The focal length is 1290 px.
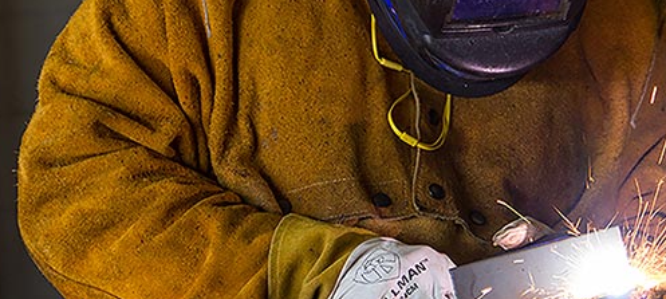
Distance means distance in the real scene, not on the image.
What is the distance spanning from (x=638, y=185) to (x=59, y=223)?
3.14ft

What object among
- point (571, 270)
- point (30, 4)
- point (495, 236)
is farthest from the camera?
point (30, 4)

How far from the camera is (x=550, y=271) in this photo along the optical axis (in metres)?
1.68

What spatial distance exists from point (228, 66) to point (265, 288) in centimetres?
35

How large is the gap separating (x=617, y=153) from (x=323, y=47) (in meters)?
0.56

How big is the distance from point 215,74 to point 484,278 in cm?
54

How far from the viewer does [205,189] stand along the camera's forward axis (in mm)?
1915

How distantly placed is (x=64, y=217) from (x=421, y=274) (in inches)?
20.4

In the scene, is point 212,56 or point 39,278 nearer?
point 212,56

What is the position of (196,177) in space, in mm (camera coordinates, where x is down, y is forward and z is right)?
(41, 1932, -201)

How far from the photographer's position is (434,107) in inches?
81.0

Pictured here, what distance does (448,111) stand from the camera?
6.75 feet

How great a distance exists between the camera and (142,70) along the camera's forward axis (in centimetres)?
191

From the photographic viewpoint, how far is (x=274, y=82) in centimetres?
196

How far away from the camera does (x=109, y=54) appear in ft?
6.19

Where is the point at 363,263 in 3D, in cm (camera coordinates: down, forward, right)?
(15, 174, 4)

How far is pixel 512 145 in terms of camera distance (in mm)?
2101

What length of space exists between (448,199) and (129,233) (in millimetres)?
496

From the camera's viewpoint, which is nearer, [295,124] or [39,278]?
[295,124]

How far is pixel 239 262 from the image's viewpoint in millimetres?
1837

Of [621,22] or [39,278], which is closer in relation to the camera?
[621,22]

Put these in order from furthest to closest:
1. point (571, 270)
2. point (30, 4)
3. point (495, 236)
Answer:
point (30, 4)
point (495, 236)
point (571, 270)

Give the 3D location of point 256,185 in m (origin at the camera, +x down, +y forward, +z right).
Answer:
(0.05, 1.95, -0.11)
